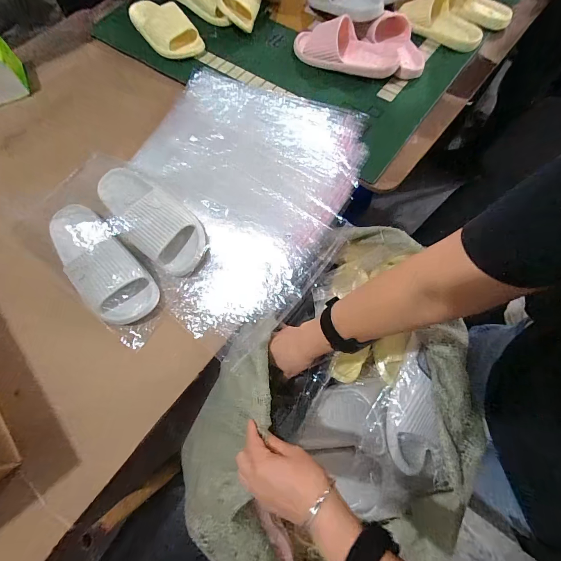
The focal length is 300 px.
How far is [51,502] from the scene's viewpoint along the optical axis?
0.42m

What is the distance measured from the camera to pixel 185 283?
1.729 ft

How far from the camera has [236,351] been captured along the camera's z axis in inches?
18.50

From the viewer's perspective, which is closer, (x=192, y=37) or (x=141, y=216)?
(x=141, y=216)

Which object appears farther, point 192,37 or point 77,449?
point 192,37

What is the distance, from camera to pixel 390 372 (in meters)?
0.54

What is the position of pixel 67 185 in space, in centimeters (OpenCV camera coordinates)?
(-44.0, -19.7, 61.2)

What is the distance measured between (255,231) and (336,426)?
37.4cm

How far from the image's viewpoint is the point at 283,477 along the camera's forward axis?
0.996ft

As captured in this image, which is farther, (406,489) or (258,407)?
(406,489)

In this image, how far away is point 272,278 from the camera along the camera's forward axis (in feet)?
1.68

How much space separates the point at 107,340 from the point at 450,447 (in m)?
0.57

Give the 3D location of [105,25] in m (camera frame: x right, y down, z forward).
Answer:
(-0.489, -0.712, 0.828)

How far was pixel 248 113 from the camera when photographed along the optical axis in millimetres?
635

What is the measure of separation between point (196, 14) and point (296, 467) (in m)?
1.08

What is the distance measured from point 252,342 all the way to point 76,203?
1.493ft

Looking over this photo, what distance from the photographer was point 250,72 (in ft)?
2.34

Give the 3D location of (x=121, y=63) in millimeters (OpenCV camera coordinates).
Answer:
(-419, -571, 780)

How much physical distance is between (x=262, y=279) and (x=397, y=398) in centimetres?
29.3

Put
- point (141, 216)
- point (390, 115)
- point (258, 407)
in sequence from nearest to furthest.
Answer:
1. point (258, 407)
2. point (141, 216)
3. point (390, 115)

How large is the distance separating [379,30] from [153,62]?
0.57 metres

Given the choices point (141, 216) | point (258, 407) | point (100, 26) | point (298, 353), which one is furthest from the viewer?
point (100, 26)

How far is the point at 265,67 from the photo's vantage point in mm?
721
